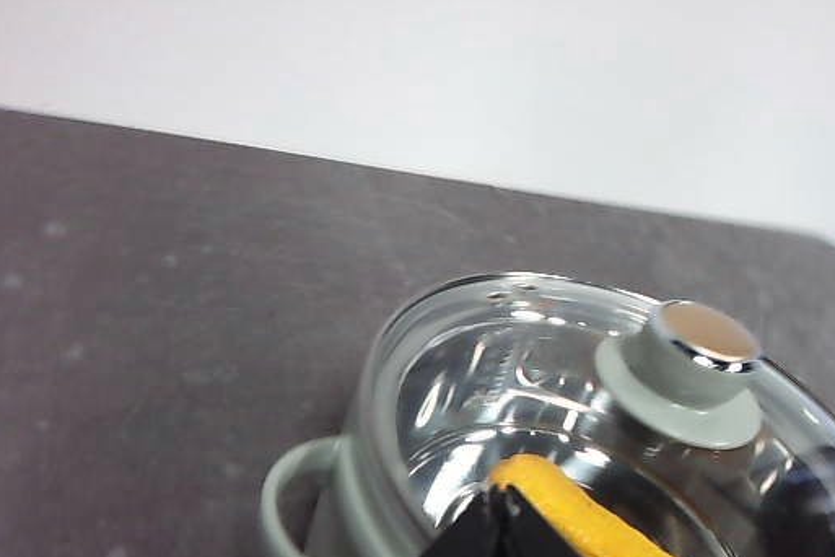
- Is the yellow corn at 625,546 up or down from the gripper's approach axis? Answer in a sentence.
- To aim directly at the yellow corn at 625,546, the end effector must shift, in its own frame, down.
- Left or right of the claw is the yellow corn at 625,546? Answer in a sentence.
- Aligning the TCP with the yellow corn at 625,546 requires a shift to the right.
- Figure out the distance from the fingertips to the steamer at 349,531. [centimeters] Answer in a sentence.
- The gap between the jaw tips and the steamer at 349,531 is about 13.8 centimeters.
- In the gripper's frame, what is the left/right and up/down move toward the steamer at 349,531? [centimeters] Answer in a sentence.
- The in-plane displacement from the gripper axis to the steamer at 349,531 amounts to 5.2 centimeters to the left and 7.3 centimeters down.
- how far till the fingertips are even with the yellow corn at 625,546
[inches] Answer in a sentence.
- The remaining forward travel before the fingers are even with the yellow corn at 625,546 is 5.6 inches.
